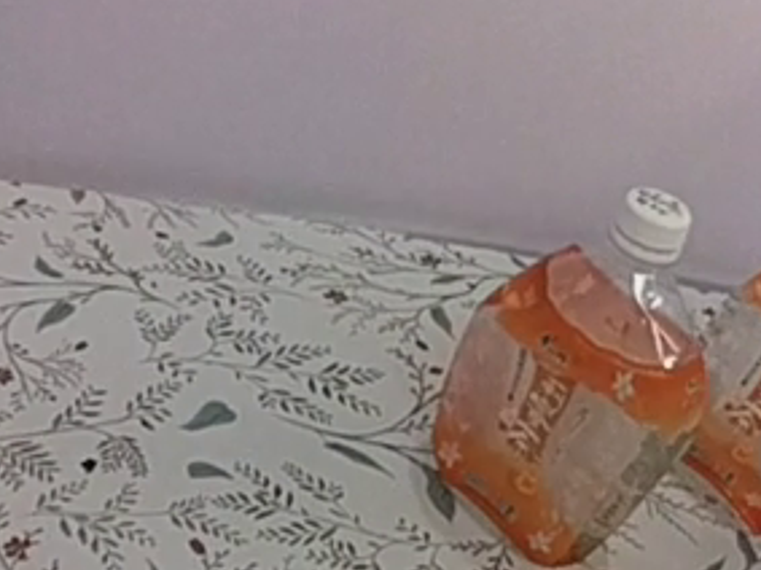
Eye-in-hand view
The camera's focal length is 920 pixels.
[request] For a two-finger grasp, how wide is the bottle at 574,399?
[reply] ~10.9 cm.
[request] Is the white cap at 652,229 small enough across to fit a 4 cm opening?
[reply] Yep.
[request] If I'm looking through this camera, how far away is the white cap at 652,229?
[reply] ~36.5 cm.
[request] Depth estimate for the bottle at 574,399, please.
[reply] ~40.2 cm.
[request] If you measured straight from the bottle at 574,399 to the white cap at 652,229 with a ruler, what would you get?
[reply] ~8.4 cm.
